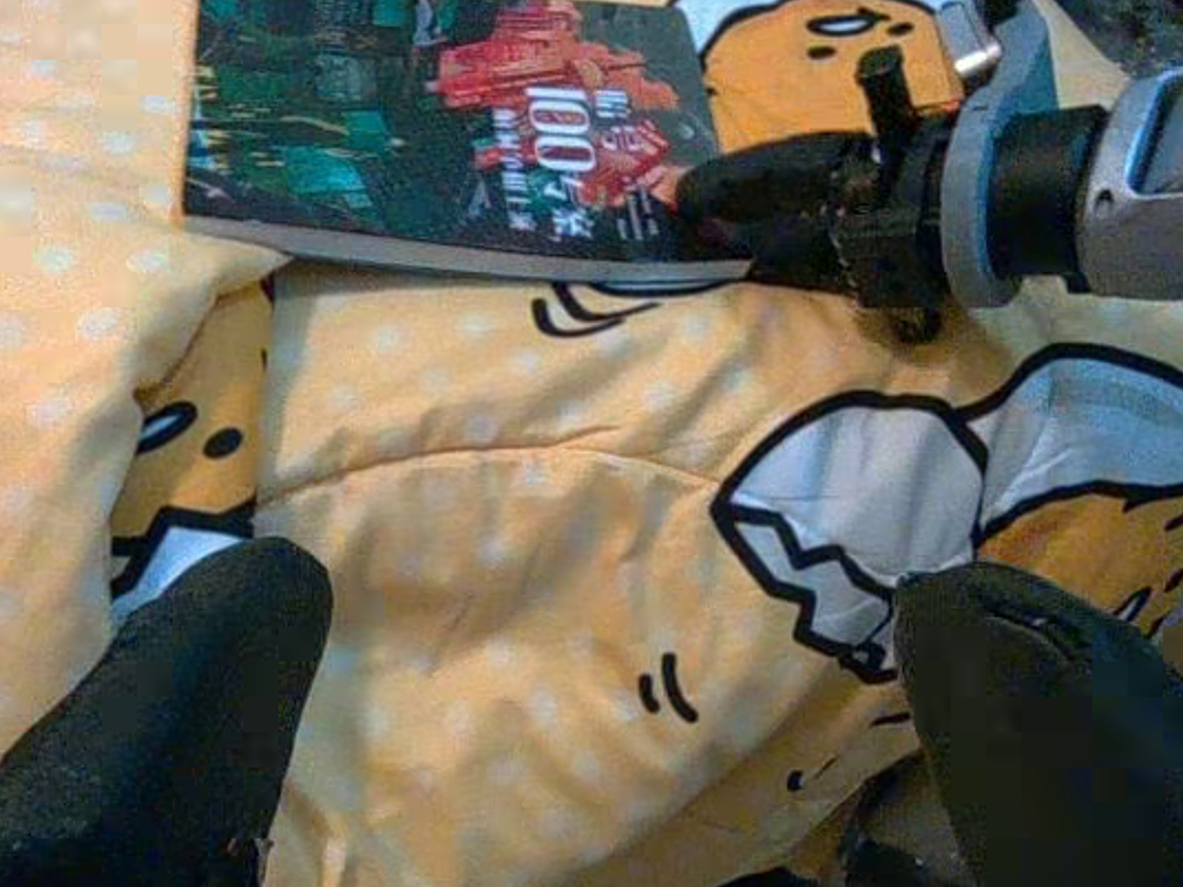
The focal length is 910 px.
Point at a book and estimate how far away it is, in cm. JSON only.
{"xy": [498, 133], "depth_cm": 33.2}
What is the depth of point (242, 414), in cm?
27.5
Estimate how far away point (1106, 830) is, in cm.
6.8
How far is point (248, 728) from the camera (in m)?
0.080
